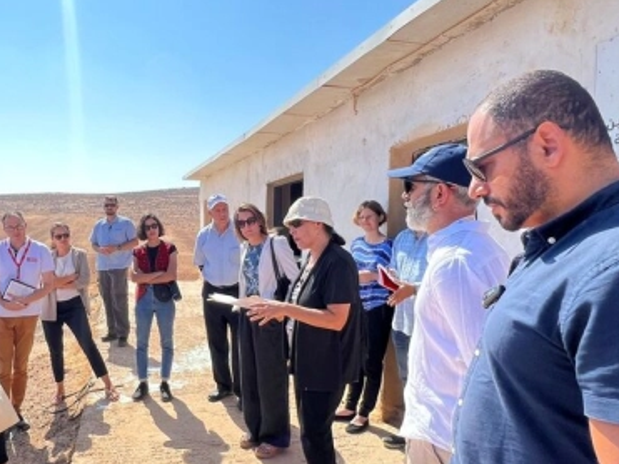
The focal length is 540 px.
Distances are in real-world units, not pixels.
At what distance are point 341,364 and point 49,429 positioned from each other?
11.1 feet

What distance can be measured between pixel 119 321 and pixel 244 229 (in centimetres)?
411

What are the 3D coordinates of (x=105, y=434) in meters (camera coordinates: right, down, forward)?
(-1.72, 1.71, 4.33)

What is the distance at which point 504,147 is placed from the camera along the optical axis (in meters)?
1.24

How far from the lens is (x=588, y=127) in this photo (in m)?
1.20

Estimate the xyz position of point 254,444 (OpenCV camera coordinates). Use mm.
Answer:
(-454, 1673, 4243)

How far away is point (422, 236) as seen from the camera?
423 centimetres

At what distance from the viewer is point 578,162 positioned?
1203mm

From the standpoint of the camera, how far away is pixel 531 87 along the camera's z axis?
123 cm

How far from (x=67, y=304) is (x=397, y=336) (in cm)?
307

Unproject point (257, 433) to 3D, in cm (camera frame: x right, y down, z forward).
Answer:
(-43, 157, 422)

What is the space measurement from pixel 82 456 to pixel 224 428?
1.21 m

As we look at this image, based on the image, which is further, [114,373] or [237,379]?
[114,373]

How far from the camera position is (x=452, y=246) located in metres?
2.11

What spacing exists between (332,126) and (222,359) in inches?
117

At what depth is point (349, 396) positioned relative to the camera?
16.7ft

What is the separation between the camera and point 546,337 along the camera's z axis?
1050 millimetres

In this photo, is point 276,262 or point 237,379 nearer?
point 276,262

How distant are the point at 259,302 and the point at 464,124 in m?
2.09

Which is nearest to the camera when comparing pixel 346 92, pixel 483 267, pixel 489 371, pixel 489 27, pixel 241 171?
pixel 489 371

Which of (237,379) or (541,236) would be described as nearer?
(541,236)

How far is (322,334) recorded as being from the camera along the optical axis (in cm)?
298

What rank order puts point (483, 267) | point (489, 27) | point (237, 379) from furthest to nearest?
1. point (237, 379)
2. point (489, 27)
3. point (483, 267)
